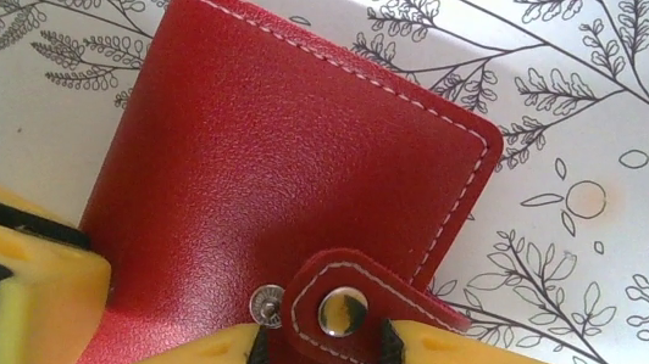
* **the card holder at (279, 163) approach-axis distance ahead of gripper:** 0.6 in.
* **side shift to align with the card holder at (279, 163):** Left 0.3 in.
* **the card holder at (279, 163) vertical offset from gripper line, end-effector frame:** Up 1.3 in.
